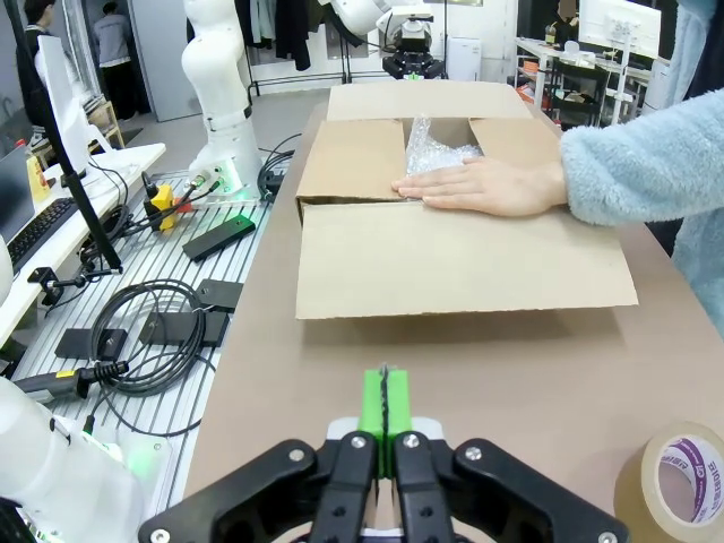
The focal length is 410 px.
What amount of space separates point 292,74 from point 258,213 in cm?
369.4

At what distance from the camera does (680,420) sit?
0.296 metres

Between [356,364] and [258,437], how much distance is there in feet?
0.384

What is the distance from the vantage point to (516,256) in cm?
36.4

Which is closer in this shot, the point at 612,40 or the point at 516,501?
the point at 516,501

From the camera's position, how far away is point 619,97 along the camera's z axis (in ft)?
7.742

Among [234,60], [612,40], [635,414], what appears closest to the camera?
[635,414]

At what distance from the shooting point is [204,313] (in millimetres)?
619

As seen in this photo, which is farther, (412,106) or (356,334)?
(412,106)

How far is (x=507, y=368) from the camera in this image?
1.210 ft

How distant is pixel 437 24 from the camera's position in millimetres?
3498

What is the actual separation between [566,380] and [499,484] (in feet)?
1.040

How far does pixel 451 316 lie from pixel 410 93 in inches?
16.78

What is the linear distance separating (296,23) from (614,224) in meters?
3.929

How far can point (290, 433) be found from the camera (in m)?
0.332

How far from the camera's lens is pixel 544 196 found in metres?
0.375

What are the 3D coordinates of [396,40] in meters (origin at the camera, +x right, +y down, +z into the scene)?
(0.073, -0.510, 0.750)

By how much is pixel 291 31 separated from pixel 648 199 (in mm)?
4008

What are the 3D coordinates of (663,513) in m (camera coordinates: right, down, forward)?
(0.219, 0.169, 0.197)

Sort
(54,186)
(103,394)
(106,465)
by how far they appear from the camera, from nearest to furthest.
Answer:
1. (106,465)
2. (103,394)
3. (54,186)

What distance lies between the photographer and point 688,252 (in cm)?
47.1

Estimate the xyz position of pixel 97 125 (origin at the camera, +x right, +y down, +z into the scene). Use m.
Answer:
(-2.273, -1.339, 2.766)

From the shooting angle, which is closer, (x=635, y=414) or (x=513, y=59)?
(x=635, y=414)
